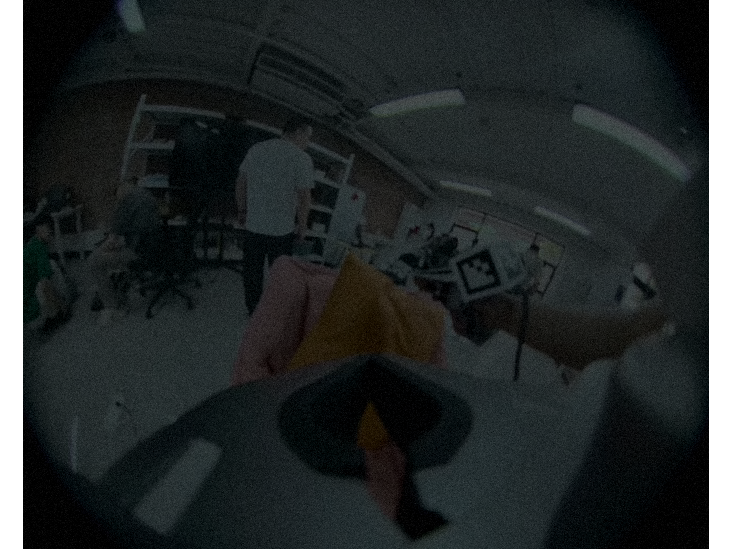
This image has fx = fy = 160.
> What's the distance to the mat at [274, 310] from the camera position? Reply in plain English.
From the lens, the mat at [274, 310] is about 0.41 m away.
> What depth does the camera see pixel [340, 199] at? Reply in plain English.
In camera coordinates, pixel [340, 199] has a depth of 2.50 m.
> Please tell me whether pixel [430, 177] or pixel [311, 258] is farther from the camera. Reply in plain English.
Seen from the camera, of pixel [430, 177] and pixel [311, 258] the further one is pixel [430, 177].
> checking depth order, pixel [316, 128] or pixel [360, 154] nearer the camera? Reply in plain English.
Weighing pixel [316, 128] against pixel [360, 154] for camera distance, the nearer is pixel [316, 128].
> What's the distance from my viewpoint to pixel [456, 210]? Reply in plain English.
The distance from the camera to pixel [456, 210] is 4.52 m.
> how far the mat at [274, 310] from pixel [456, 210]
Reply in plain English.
The Euclidean distance from the mat at [274, 310] to pixel [456, 210] measures 5.56 m.
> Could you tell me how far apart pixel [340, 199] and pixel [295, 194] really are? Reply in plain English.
The Euclidean distance from pixel [340, 199] to pixel [295, 194] measures 1.64 m.
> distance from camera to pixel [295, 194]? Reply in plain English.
The depth of pixel [295, 194] is 1.00 m.
